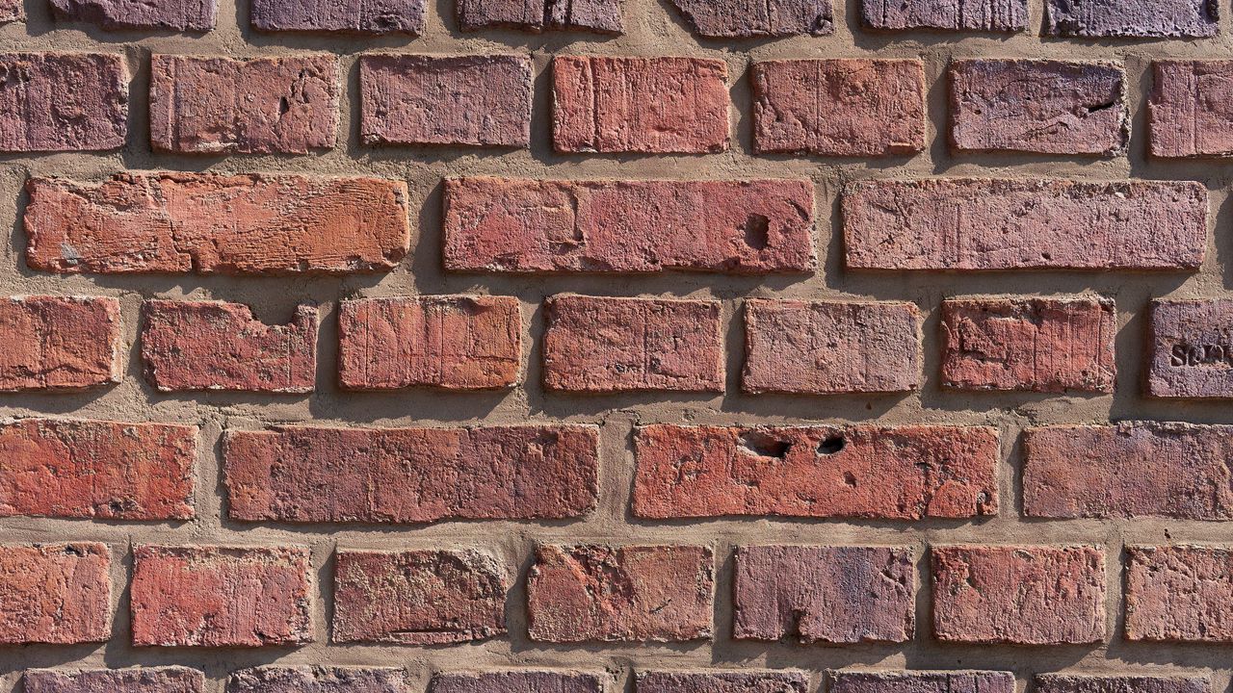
So how long's the brick at (217, 224) in inches?
around 9.6 in
